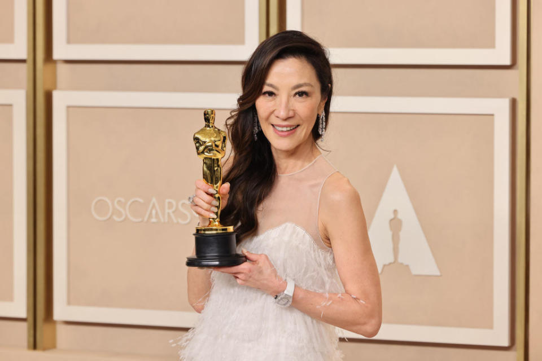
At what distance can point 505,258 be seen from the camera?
5.35 m

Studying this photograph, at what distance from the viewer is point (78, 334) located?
6.20 m

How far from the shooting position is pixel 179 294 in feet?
19.4

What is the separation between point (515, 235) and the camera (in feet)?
17.6

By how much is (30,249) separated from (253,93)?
131 inches

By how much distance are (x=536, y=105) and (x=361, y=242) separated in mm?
2510

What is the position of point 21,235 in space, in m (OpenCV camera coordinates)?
(-1.28, 0.28, 6.11)

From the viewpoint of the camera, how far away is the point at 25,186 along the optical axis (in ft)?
20.0

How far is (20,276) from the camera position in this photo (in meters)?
6.12

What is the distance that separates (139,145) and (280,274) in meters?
3.01

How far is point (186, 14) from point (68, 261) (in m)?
1.40

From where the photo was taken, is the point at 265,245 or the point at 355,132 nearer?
the point at 265,245

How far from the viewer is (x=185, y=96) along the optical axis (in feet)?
19.1

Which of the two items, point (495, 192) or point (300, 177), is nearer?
point (300, 177)

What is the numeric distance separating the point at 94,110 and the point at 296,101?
10.4 ft

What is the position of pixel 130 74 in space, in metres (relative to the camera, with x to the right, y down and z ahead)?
(-0.71, -0.54, 6.01)

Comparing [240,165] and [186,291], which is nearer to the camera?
[240,165]

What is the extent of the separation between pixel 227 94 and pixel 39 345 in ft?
5.37

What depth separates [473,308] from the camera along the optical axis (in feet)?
17.8

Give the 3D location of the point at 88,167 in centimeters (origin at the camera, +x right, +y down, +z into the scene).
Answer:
(-92, -6, 604)

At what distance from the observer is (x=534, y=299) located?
5.27 metres
